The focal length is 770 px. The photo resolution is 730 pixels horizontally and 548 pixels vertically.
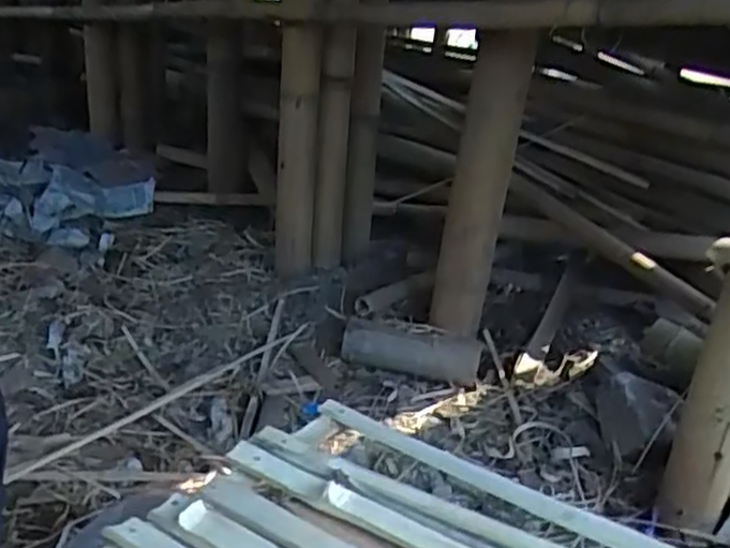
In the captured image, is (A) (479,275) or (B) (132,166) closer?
(A) (479,275)

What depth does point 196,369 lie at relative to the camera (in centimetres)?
138.6

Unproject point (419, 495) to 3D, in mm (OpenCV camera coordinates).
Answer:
(49, 200, 690)

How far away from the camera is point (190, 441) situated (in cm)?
117.3

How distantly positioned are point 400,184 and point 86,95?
1.04 metres

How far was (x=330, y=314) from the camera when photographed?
4.868 ft

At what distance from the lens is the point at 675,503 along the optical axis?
1.08 m

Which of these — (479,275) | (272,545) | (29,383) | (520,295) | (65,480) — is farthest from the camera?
(520,295)

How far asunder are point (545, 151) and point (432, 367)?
2.060 ft

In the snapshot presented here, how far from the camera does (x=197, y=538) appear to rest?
1.955 feet

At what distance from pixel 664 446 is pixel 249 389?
0.67m

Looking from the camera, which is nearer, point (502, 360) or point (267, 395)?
point (267, 395)

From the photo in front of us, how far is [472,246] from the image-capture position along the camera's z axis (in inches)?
54.78

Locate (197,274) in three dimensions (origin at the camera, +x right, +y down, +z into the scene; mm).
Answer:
(-369, 0, 1687)

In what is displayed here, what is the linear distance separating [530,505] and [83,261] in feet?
4.04

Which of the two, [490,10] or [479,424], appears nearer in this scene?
[490,10]

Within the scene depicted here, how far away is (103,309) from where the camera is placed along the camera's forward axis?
145.5 cm

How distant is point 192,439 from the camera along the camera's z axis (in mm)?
1181

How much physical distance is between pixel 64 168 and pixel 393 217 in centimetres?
83.3

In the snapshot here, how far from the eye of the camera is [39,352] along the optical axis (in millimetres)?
1335

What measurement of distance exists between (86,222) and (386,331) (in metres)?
0.83

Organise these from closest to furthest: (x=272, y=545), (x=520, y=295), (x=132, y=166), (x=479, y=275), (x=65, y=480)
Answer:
(x=272, y=545) < (x=65, y=480) < (x=479, y=275) < (x=520, y=295) < (x=132, y=166)

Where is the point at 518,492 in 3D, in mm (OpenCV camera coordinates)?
(141, 202, 707)
